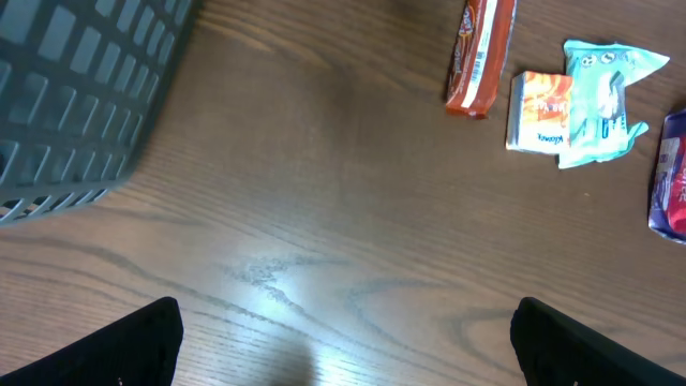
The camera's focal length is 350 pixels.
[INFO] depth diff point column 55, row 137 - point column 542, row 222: -16.4 cm
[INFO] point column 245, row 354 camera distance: 33.9 cm
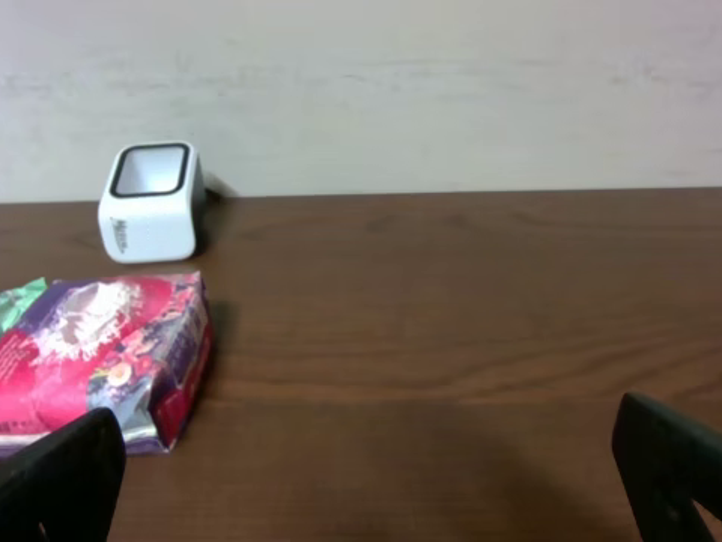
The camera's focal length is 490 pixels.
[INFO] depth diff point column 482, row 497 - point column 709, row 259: -19.4 cm
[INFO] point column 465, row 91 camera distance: 54.2 cm
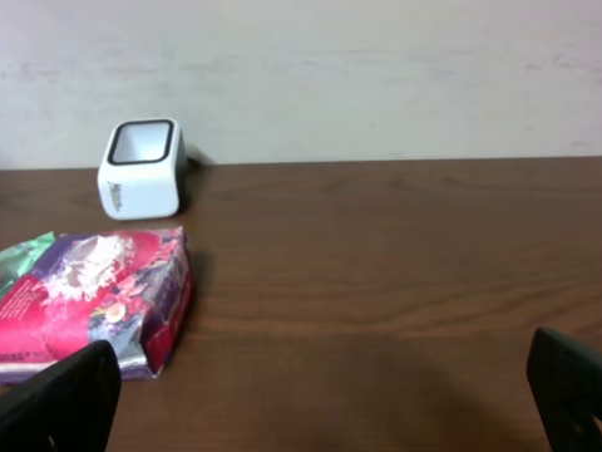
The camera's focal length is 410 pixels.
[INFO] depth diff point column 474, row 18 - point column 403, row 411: 25.7 cm
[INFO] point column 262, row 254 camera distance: 42.1 cm
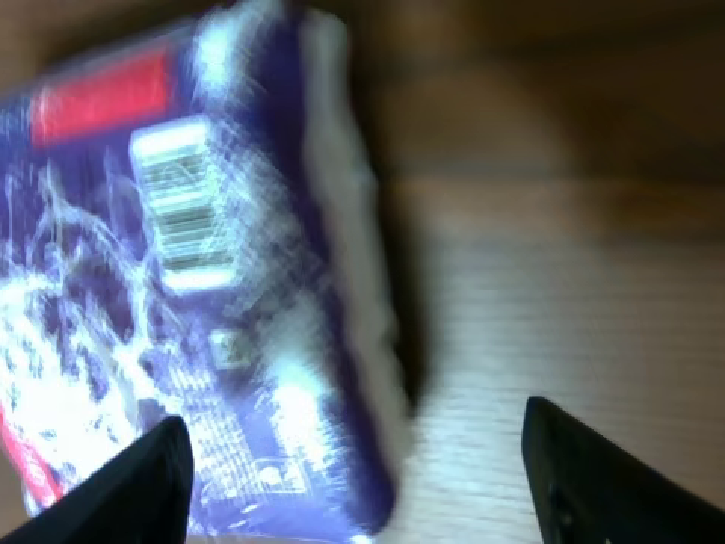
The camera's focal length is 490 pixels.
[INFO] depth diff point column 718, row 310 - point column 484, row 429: -3.0 cm
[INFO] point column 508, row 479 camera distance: 15.9 cm
